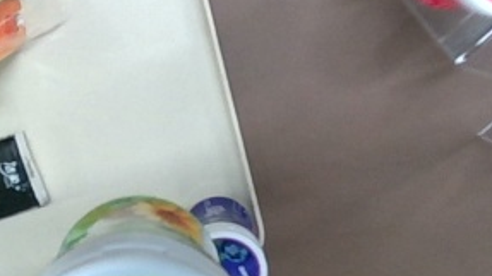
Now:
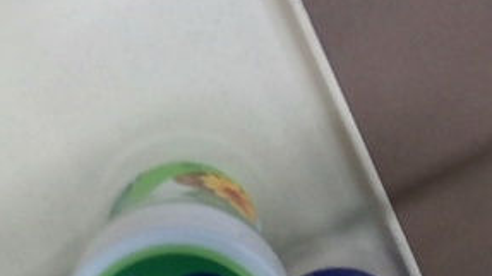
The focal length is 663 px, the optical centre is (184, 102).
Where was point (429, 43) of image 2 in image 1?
[281, 102]
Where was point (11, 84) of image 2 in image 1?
[90, 85]
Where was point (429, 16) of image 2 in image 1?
[284, 90]
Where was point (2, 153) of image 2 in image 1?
[80, 116]
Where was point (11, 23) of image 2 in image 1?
[95, 58]
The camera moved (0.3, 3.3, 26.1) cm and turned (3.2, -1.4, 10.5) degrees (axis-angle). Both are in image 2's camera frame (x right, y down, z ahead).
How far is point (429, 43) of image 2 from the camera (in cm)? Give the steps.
Match in image 1: (281, 102)
Lens distortion: small
With the camera's turn undone = (281, 102) rotated by (-3.2, 1.4, -10.5) degrees = (299, 120)
Shift in x = 299 - 429 = -130 px
Pixels from centre = 299 - 184 = 115 px
Depth = (focal length * move right - pixels from centre * move ahead) / shift = (663 * 0.3 - 115 * 26.1) / (-130) = (198.9 - 3001.5) / (-130) = -2802.6 / (-130) = 21.6 cm
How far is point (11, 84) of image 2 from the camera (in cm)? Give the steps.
Match in image 1: (90, 85)
Lens distortion: small
With the camera's turn undone = (90, 85) rotated by (-3.2, 1.4, -10.5) degrees = (108, 138)
Shift in x = 108 - 11 = 97 px
Pixels from centre = 108 - 184 = -76 px
Depth = (focal length * move right - pixels from centre * move ahead) / shift = (663 * 0.3 - (-76) * 26.1) / 97 = (198.9 - (-1983.6)) / 97 = 2182.5 / 97 = 22.5 cm
